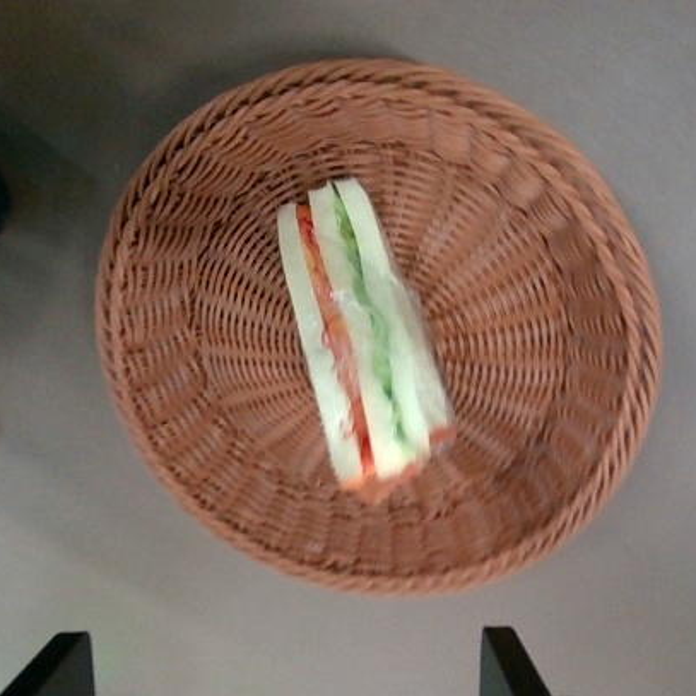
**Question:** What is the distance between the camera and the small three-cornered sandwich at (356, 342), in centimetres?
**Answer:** About 28.9 cm.

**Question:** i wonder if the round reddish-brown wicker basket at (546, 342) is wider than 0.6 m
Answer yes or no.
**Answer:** No.

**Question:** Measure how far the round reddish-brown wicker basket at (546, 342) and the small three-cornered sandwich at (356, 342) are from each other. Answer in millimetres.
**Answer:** About 129 mm.

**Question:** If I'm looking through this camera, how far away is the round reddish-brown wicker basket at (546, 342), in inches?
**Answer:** About 14.5 in.

